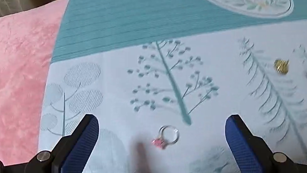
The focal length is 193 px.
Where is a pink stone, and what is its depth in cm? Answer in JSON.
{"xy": [168, 135], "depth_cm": 15.6}
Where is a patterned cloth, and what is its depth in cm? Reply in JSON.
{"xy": [192, 74], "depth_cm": 19.5}
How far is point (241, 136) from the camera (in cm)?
8.8
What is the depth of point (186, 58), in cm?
20.9
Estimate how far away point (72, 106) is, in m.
0.177
